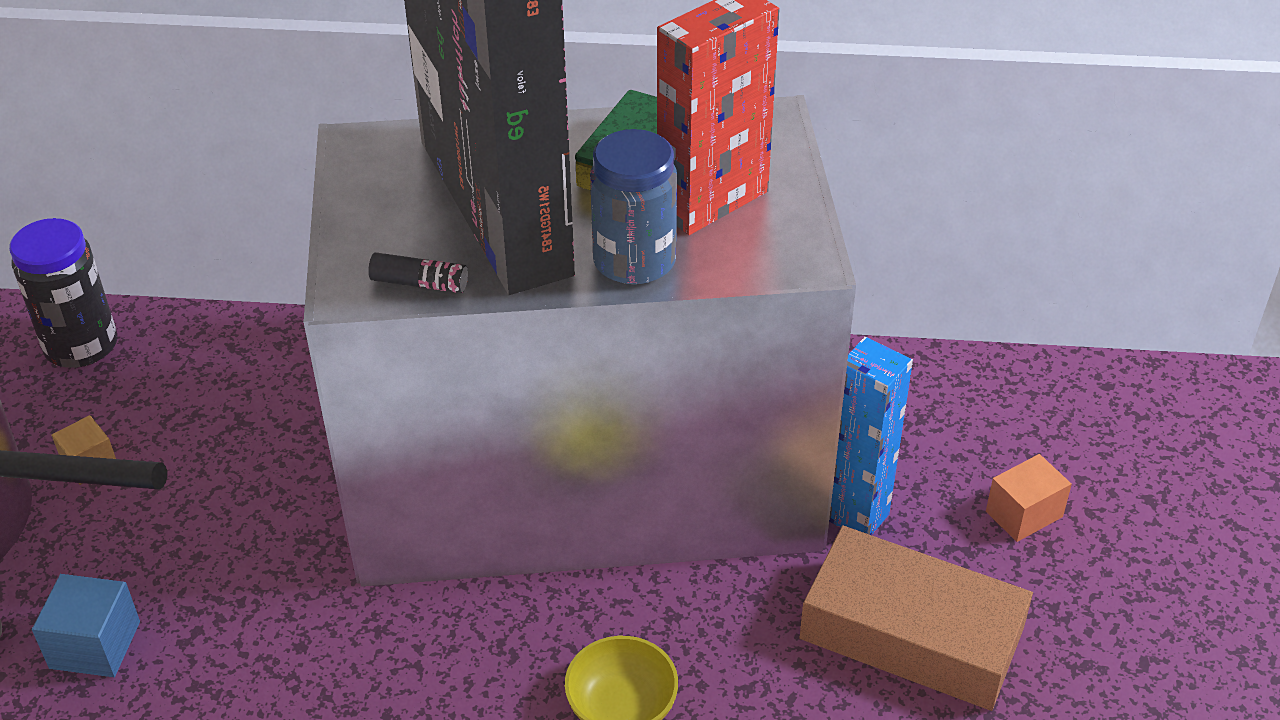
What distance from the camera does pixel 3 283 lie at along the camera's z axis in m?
2.116

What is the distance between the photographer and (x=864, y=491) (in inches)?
55.17

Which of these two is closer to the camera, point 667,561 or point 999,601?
point 999,601

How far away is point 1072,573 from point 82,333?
36.72 inches

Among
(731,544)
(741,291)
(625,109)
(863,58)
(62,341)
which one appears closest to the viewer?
(741,291)

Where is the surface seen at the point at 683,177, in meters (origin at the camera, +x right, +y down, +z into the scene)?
(0.032, -0.135, 1.230)

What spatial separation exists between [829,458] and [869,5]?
2064mm

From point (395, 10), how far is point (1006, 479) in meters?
2.123

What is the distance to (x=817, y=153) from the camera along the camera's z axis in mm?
1335

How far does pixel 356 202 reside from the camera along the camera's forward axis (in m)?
1.295

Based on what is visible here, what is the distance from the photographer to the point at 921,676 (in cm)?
132.9

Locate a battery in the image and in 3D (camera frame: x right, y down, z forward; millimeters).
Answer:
(418,272), at (-161, -64, 1209)

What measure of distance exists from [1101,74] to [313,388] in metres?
0.883

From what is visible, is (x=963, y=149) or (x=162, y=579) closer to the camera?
(x=162, y=579)

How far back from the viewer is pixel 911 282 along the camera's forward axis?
6.510 feet

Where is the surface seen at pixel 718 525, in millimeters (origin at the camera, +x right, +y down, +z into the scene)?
(66, 139, 1397)

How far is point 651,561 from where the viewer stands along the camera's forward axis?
1423 millimetres

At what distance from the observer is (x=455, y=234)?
4.155ft

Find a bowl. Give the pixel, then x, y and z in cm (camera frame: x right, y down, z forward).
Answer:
(621, 680), at (-1.5, 25.8, 133.7)
